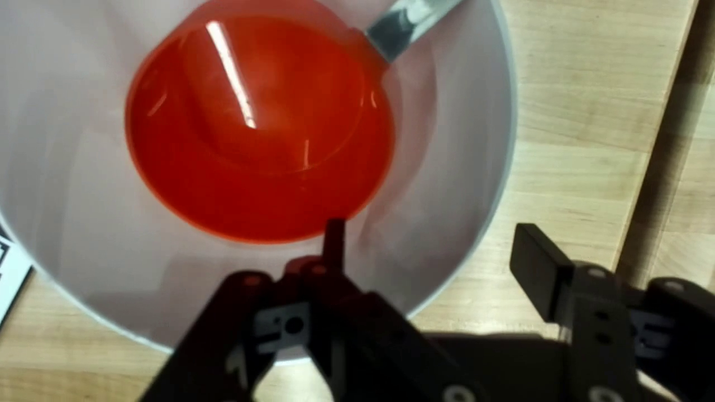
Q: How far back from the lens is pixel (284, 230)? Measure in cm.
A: About 18.3 centimeters.
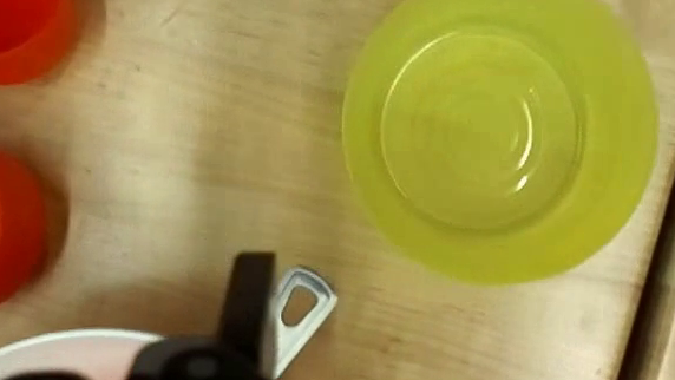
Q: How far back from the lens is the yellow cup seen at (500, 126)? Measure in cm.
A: About 36.9 centimeters.
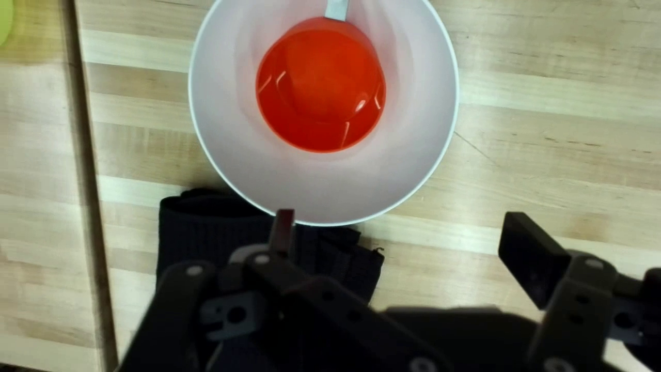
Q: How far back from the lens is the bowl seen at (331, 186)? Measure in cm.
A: About 30.7 centimeters.
